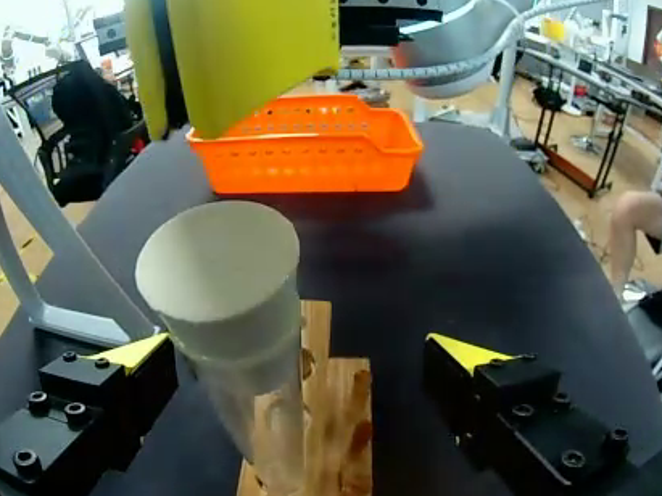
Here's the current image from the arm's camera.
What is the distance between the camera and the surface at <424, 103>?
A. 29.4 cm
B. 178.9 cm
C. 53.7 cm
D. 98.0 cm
B. 178.9 cm
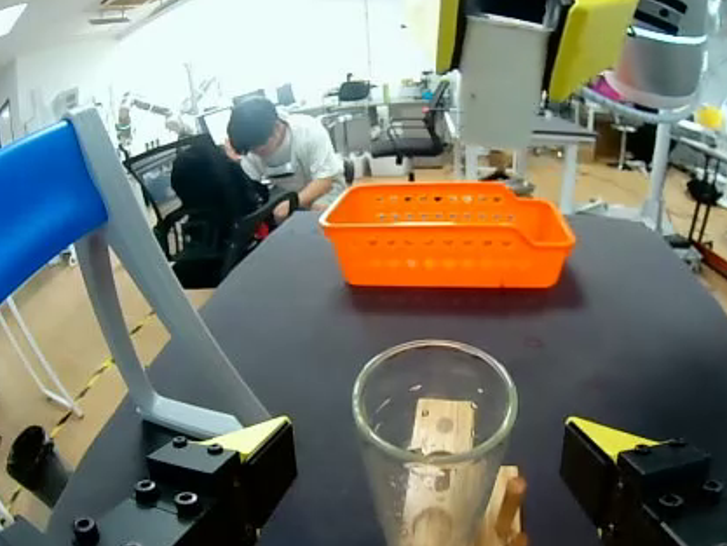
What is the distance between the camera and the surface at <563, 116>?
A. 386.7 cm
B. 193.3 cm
A. 386.7 cm
